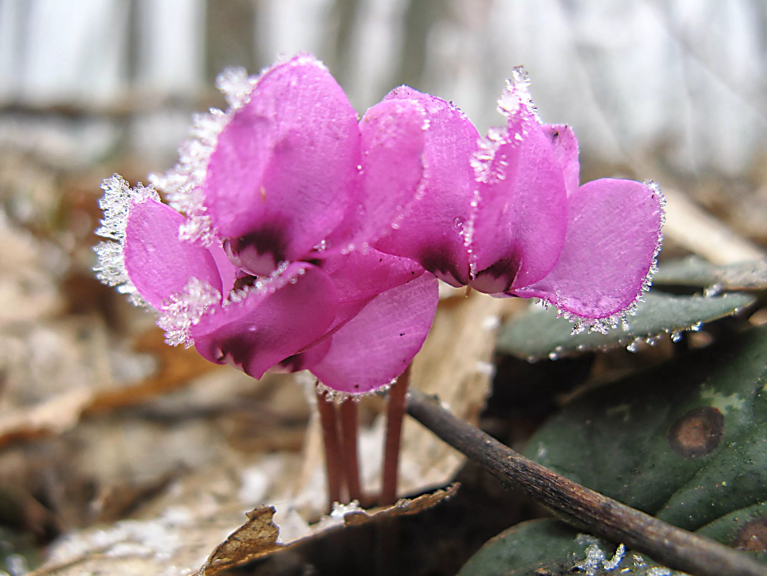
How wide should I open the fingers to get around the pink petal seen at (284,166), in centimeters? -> Approximately 0.8 centimeters.
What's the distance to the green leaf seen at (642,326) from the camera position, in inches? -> The green leaf seen at (642,326) sits about 2.4 inches away.
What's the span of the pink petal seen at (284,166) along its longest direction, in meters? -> That's around 0.012 meters.
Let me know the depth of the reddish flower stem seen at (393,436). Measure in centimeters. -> Close to 6.7 centimeters.
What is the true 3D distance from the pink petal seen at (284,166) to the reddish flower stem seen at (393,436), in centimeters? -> I'd say 2.6 centimeters.
